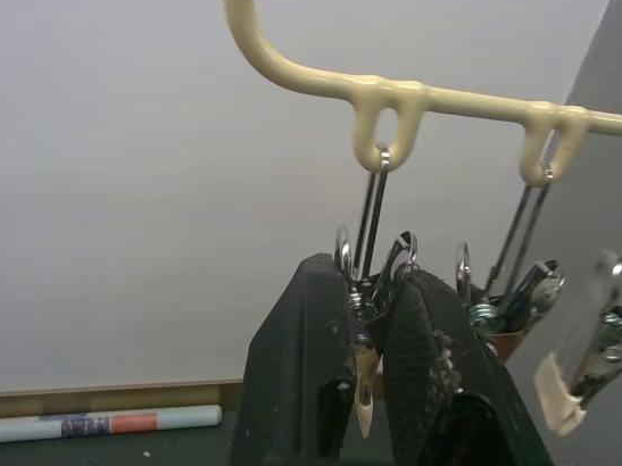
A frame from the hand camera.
So is the spot at 466,106 further from the camera than 9 cm, would you say? Answer yes or no.
=> Yes
In this image, which is closer: the spot at 324,294 or the spot at 563,146?
=> spot at 324,294
Depth of the spot at 378,108 minus depth of the spot at 439,356? In cm, please. A rough figure will do. Digits only.
=> 4
Distance of the spot at 498,100 from the lens? In cm, please. A rough figure will do. Digits only.
=> 11
